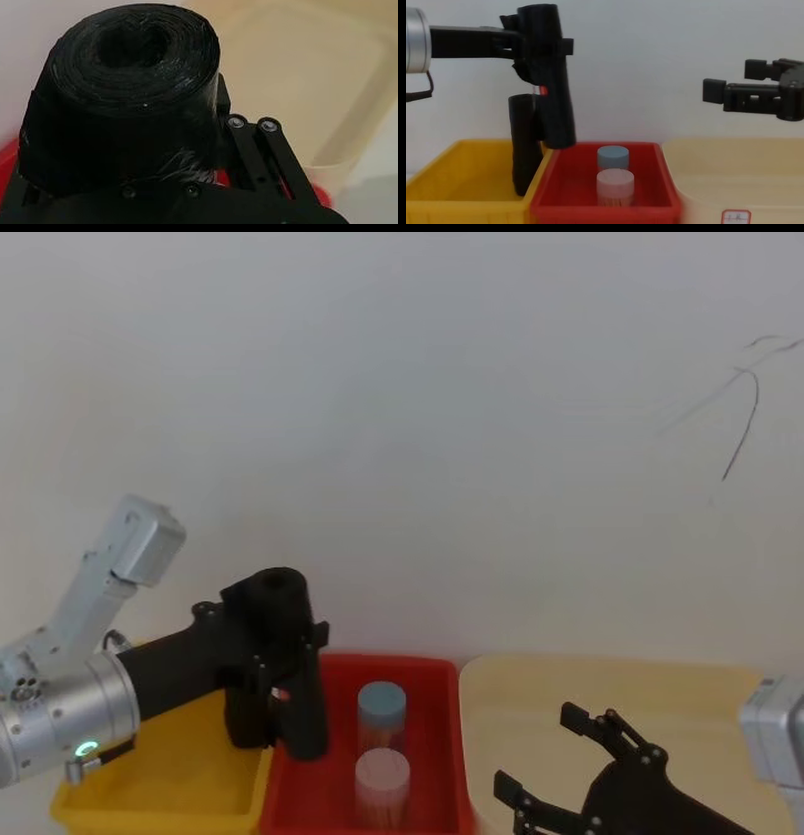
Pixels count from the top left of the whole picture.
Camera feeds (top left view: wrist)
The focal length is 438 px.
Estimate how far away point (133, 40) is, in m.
0.139
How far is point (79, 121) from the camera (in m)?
0.116
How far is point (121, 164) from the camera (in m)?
0.121
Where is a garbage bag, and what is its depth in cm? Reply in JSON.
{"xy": [126, 83], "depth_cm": 11.9}
